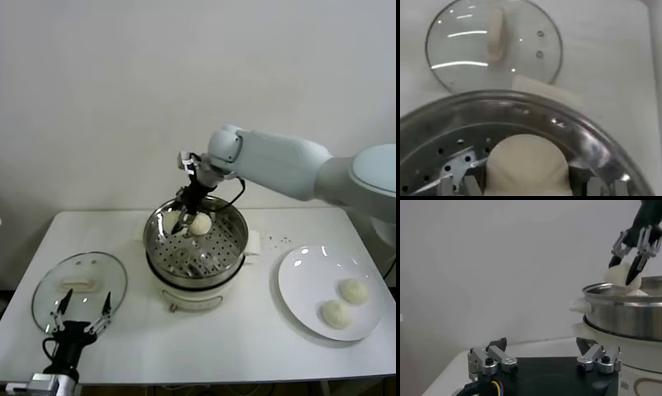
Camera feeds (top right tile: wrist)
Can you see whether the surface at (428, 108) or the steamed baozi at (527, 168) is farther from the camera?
The more distant is the surface at (428, 108).
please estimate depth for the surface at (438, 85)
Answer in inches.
Its depth is about 20.0 in.
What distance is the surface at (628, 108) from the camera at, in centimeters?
Somewhere near 54.7 cm.
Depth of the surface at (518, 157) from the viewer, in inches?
It's roughly 8.9 in from the lens.
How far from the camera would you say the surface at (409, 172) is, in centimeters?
About 28.2 cm from the camera.
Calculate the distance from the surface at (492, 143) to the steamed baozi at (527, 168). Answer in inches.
They're about 3.9 in apart.
